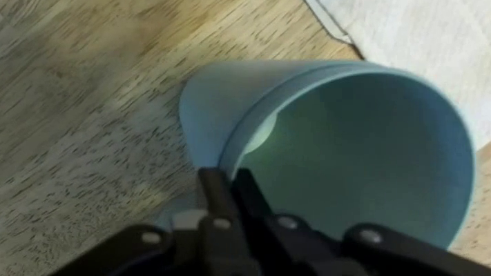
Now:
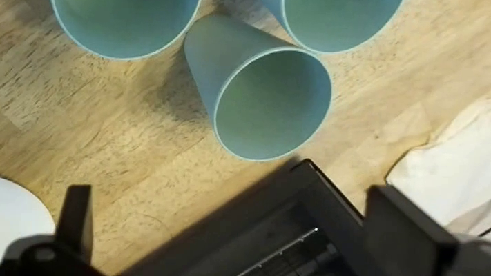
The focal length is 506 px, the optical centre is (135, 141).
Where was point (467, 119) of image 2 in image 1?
out of view
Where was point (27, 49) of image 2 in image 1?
out of view
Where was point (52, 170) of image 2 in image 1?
out of view
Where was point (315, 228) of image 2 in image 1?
out of view
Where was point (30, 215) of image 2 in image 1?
out of view
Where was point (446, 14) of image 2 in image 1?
out of view
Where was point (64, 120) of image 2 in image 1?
out of view
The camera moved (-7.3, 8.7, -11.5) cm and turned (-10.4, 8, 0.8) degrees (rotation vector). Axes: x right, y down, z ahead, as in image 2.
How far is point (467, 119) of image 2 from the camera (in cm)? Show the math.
In image 1: out of view, so can't triangulate
Estimated depth: about 57.5 cm
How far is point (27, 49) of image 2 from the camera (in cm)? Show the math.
In image 1: out of view, so can't triangulate
Estimated depth: about 42.8 cm
